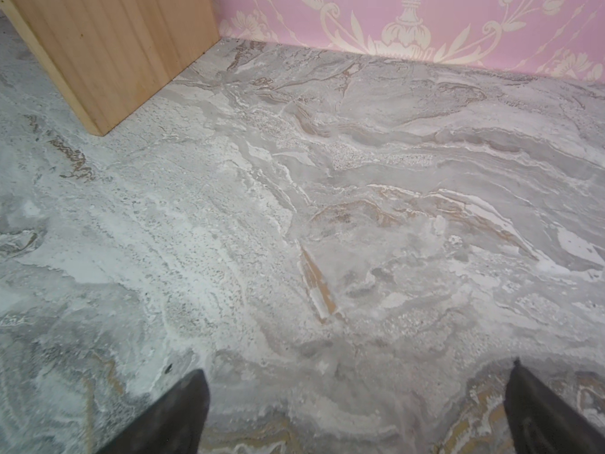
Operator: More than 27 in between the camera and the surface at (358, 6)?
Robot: no
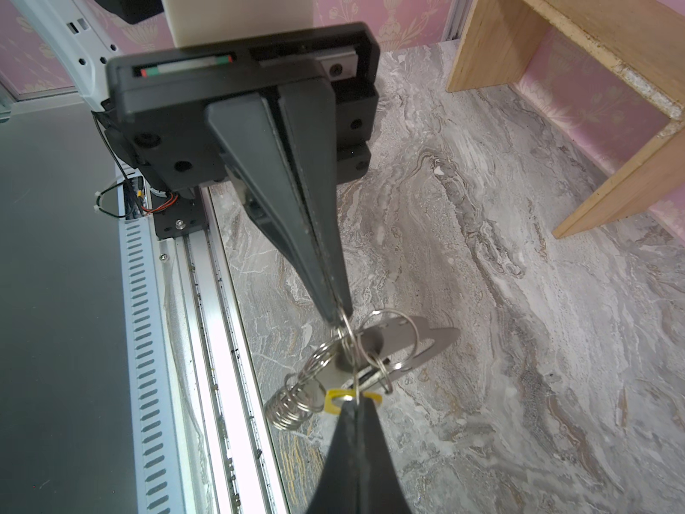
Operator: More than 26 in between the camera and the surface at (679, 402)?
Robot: no
